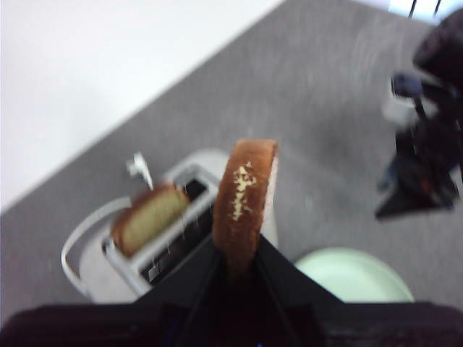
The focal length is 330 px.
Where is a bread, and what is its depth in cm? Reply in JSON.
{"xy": [158, 207], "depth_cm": 40.7}
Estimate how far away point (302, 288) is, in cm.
8.5
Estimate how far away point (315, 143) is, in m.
0.674
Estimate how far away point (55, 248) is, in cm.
64.1
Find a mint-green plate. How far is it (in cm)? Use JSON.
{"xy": [356, 276], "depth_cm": 50.0}
